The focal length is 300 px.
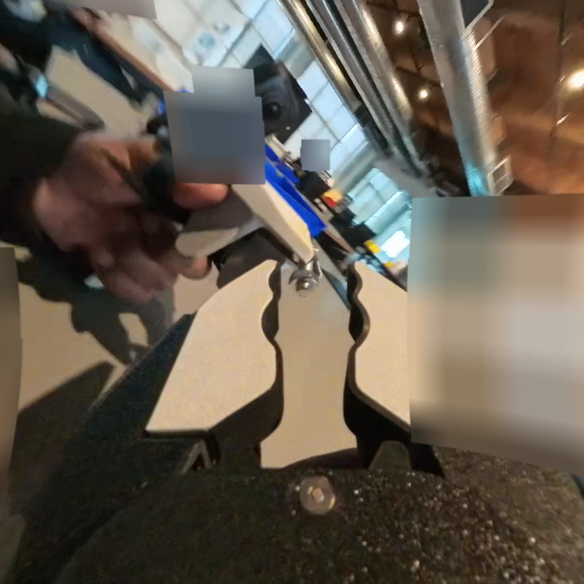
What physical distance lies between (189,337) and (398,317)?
0.061 metres

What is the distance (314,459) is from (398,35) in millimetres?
5781

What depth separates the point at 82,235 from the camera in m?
0.193

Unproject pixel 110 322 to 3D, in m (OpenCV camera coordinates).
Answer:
(-0.115, 0.019, 0.205)

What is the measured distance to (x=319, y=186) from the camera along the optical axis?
4367 millimetres

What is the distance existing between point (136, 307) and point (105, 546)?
0.205 meters

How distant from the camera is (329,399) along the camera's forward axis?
0.334 metres

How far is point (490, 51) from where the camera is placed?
131.83 inches

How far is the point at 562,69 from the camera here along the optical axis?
2.784 m

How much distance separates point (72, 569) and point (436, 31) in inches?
148.11

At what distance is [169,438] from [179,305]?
0.215 meters

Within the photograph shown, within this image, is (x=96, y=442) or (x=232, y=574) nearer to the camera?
(x=232, y=574)

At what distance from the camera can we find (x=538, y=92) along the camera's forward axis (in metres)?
3.198

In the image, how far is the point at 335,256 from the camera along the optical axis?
11.736ft

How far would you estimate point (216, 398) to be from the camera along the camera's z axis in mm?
70

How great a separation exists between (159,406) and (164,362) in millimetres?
13

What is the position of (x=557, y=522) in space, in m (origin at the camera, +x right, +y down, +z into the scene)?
(0.043, 0.037, 0.047)

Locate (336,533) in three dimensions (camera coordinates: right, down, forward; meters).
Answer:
(0.007, 0.035, 0.045)

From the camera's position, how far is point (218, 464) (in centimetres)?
6.5
